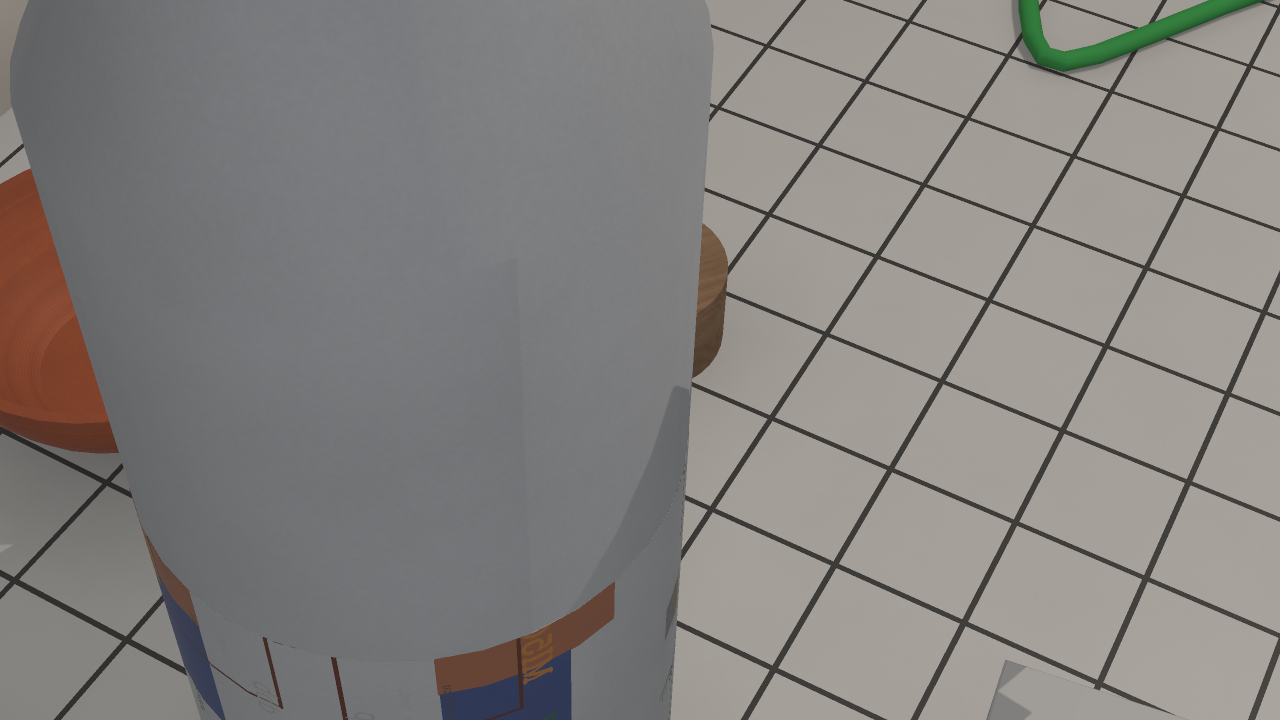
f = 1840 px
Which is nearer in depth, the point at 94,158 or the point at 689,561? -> point at 94,158
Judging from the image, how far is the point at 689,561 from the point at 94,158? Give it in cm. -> 27.6
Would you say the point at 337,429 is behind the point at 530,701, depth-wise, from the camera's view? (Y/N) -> N.
